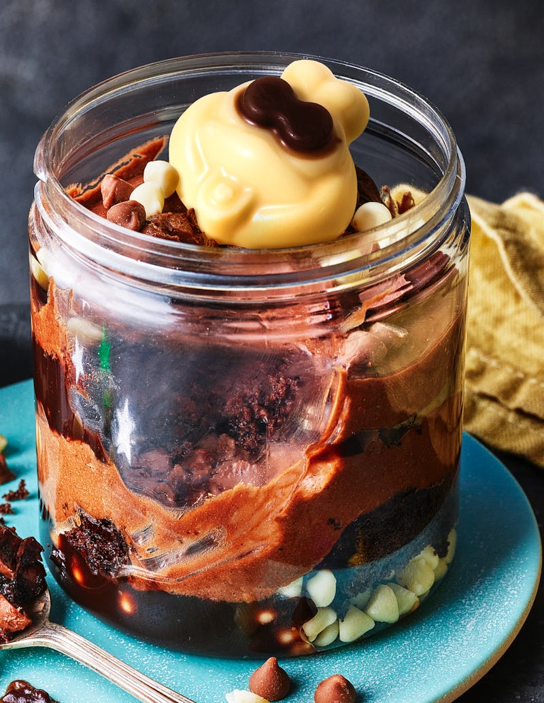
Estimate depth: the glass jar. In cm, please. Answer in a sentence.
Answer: It's 32.6 cm away.
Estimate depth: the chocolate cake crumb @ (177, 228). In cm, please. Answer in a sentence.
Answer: It's 34.2 cm away.
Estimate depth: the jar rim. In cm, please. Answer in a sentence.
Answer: It's 31.9 cm away.
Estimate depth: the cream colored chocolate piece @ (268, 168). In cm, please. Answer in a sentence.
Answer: It's 33.3 cm away.
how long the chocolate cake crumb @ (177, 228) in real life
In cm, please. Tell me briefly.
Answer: Estimated 1.5 cm.
